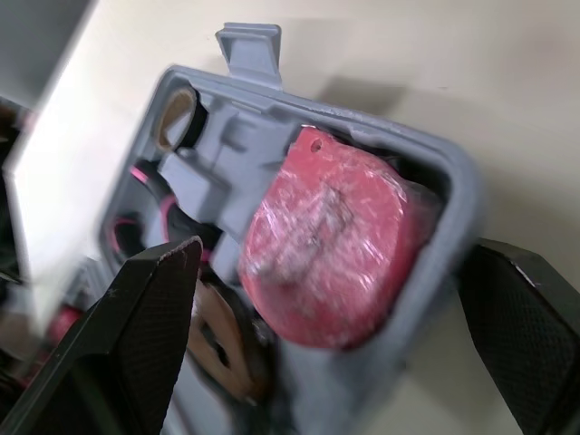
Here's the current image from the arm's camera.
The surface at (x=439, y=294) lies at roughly 7.7 centimetres from the camera.
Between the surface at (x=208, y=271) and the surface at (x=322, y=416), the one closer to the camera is the surface at (x=322, y=416).
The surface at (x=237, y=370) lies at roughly 11.7 centimetres from the camera.
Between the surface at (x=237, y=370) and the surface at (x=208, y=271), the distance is 4.2 centimetres.
